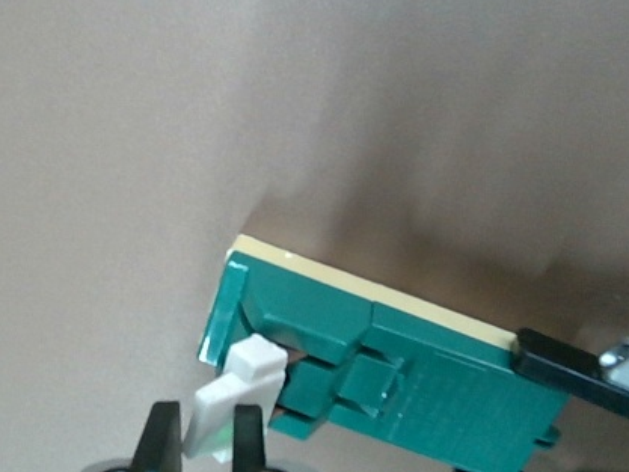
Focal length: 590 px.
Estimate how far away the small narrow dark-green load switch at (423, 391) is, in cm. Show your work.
True size ~ 12.0 cm
Opposite edges: (210, 314), (554, 439)
Size in pixels = sqrt((554 - 210)**2 + (439 - 314)**2) = 366 px
Depth = focal length * true size / size in pixels = 590 * 12.0 / 366 = 19.3 cm
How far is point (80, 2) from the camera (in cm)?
19.9
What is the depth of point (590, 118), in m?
0.178
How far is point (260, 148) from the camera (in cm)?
20.3
